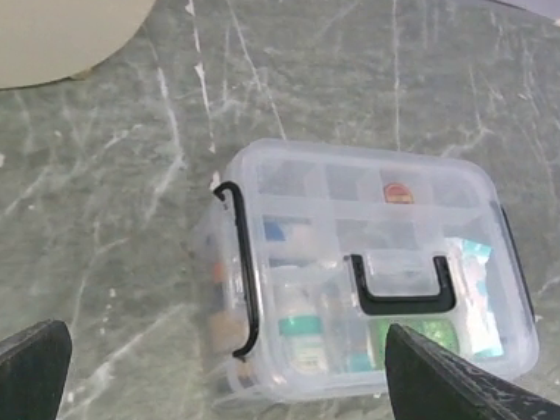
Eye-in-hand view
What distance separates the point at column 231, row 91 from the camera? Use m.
around 0.559 meters

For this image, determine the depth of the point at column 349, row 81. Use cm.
around 63.6 centimeters

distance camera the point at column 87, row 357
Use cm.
around 39.8 centimeters

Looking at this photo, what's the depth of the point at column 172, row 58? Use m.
around 0.545 meters

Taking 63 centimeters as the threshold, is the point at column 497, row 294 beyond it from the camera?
nope

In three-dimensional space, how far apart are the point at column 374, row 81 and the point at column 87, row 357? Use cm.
around 42.7 centimeters

